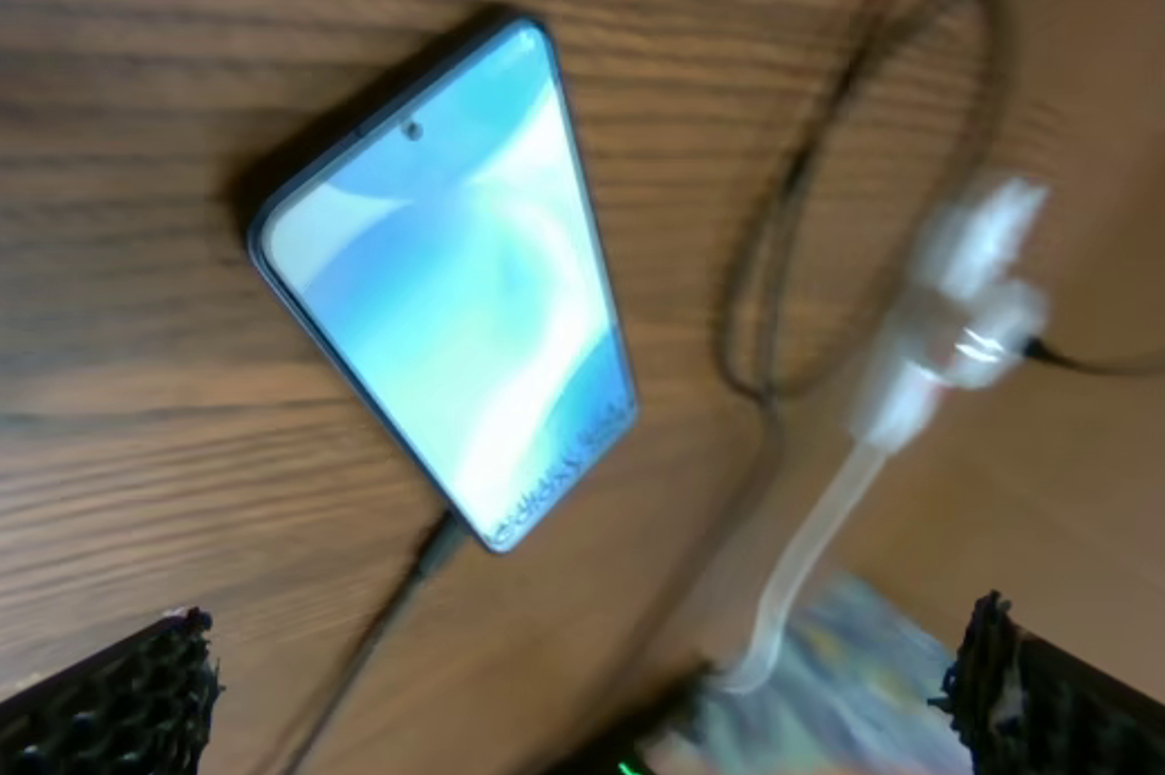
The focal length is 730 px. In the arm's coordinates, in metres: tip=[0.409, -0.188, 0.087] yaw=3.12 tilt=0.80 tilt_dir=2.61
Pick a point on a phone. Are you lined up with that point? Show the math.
Phone: at (424, 245)
Spot straight below the gripper: (234, 303)
Offset right in the picture ≈ 0.038 m
Offset up in the picture ≈ 0.004 m
Picture right, in the arm's axes = (cos(yaw), sin(yaw)) = (cos(3.12), sin(3.12)) = (-1.000, 0.022)
Picture up, in the arm's axes = (-sin(yaw), cos(yaw)) = (-0.022, -1.000)
Move = offset right · picture right + offset up · picture up = 0.038 · (-1.000, 0.022) + 0.004 · (-0.022, -1.000) = (-0.038, -0.003) m
New position = tip + move = (0.409, -0.188) + (-0.038, -0.003) = (0.371, -0.191) m
Distance to move = √((-0.038)² + (-0.003)²) = 0.038 m
Lined up (within 0.02 m)? 0.038 ≥ 0.02, so no
